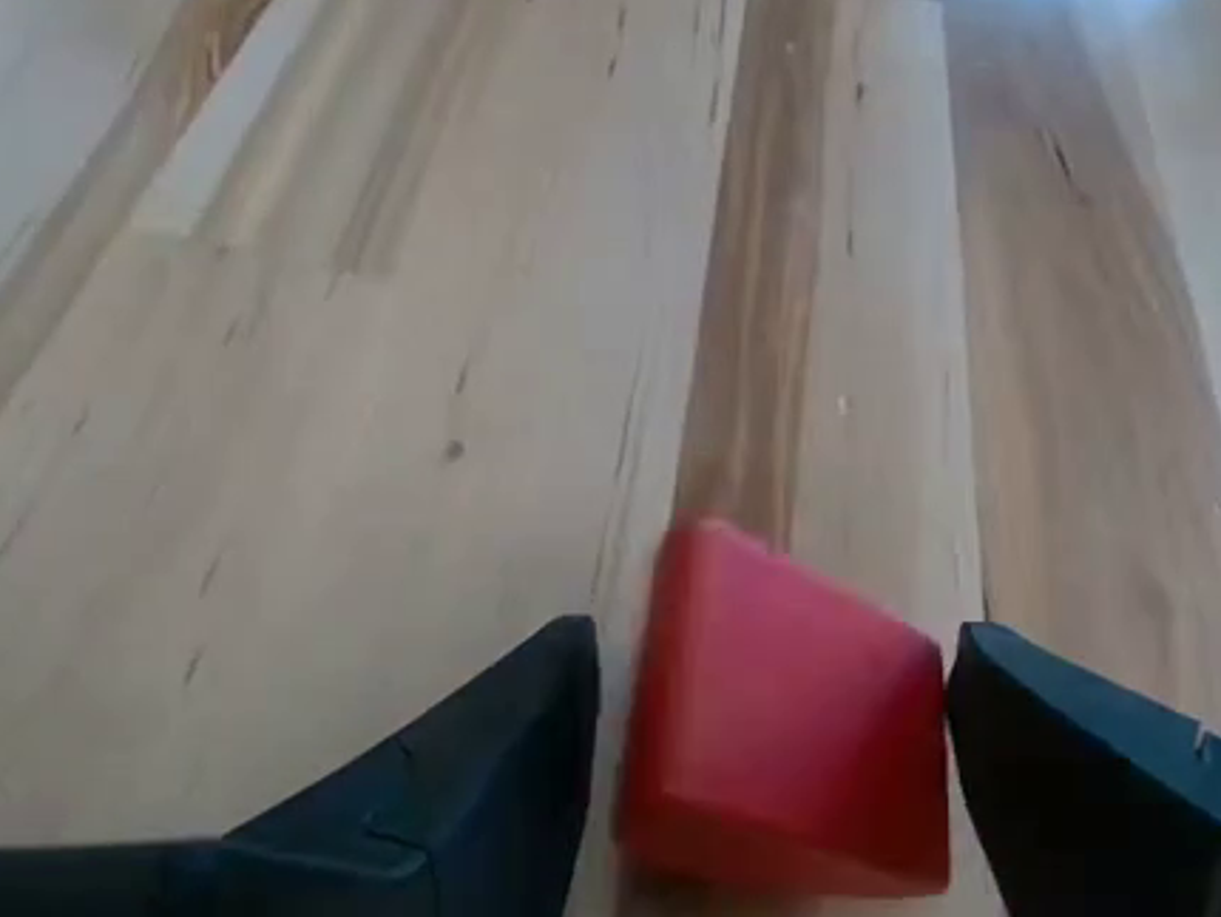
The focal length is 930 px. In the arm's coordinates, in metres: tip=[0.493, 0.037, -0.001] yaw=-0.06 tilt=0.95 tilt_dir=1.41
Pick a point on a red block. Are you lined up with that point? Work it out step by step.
Red block: at (785, 756)
Going straight down, the gripper lands at: (784, 655)
Gap right in the image ≈ -0.003 m
Gap up in the image ≈ -0.015 m
Image right, in the arm's axes = (cos(yaw), sin(yaw)) = (cos(-0.06), sin(-0.06)) = (0.998, -0.060)
Image up, in the arm's axes = (-sin(yaw), cos(yaw)) = (0.060, 0.998)
Move = gap right · image right + gap up · image up = -0.003 · (0.998, -0.060) + (-0.015) · (0.060, 0.998) = (-0.004, -0.015) m
Goal = tip + move = (0.493, 0.037) + (-0.004, -0.015) = (0.489, 0.022) m
Distance to move = √((-0.004)² + (-0.015)²) = 0.016 m
Lined up (within 0.02 m)? 0.016 < 0.02, so yes
